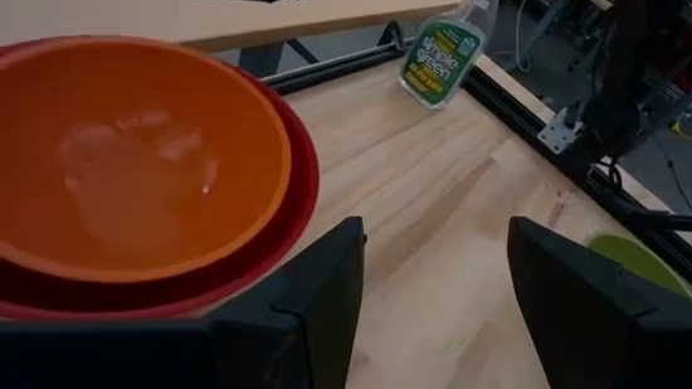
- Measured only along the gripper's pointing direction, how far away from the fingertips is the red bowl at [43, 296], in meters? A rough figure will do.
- The red bowl at [43, 296]: 0.09 meters.
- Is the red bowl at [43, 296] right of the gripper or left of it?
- Left, as far as I can tell.
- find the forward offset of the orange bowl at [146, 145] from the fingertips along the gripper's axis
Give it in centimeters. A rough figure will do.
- Still 27 centimeters.
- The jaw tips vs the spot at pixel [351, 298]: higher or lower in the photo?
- The jaw tips are higher in the photo.
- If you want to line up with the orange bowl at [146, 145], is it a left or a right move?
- Pretty sure it's left.
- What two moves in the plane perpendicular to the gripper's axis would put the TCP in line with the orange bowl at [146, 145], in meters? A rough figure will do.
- It's 0.25 meters to the left and 0.06 meters down in the gripper's frame.
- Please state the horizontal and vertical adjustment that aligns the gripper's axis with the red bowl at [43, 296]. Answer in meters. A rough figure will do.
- Aligning the claw with the red bowl at [43, 296] in the tool frame takes 0.21 meters to the left and 0.09 meters down.
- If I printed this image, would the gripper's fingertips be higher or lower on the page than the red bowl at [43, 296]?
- The gripper's fingertips are higher in the image.
